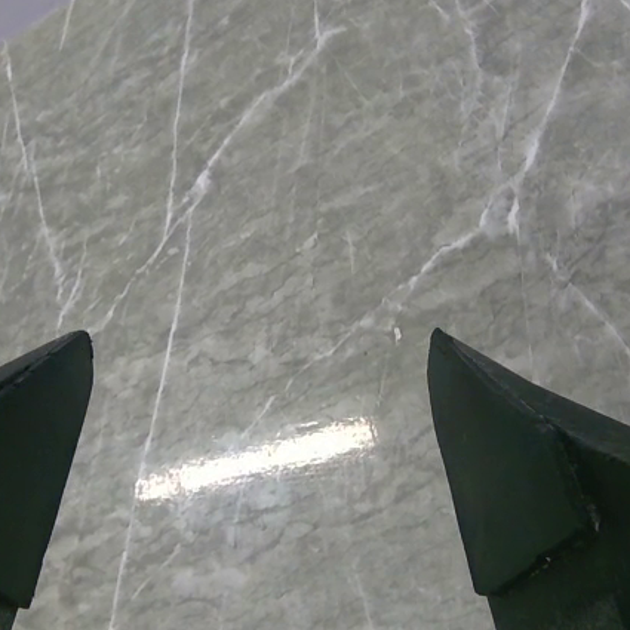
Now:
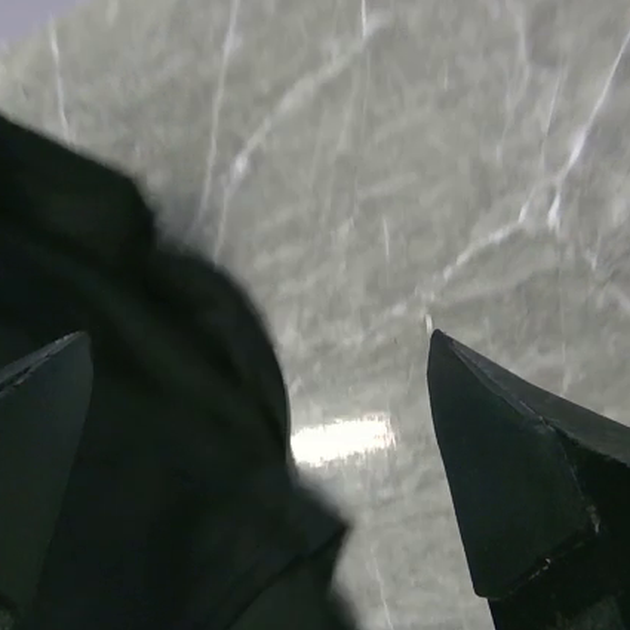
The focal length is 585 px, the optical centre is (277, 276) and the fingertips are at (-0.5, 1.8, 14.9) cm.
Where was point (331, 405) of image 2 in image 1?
[305, 421]
